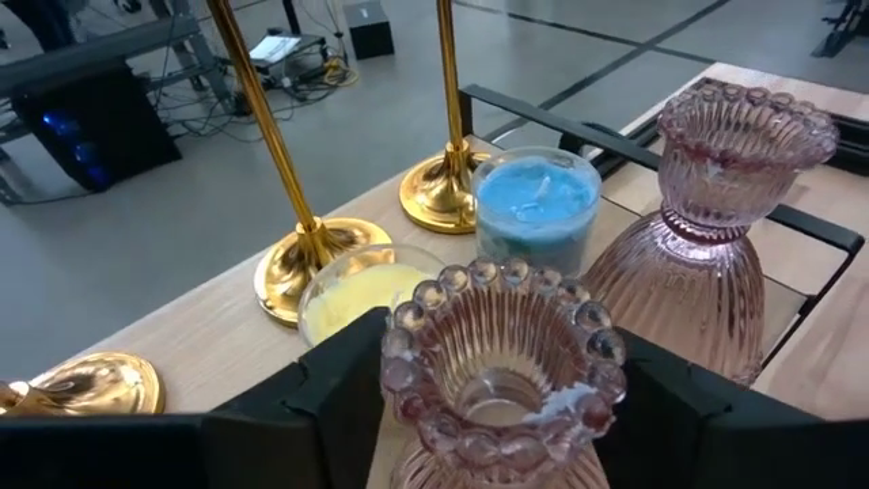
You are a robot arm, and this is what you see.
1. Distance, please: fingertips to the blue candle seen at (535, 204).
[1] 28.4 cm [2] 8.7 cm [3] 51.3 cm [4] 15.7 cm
[2] 8.7 cm
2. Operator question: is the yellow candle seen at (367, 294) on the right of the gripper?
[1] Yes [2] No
[2] No
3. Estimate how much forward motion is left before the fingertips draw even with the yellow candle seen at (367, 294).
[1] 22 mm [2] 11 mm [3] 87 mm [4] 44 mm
[4] 44 mm
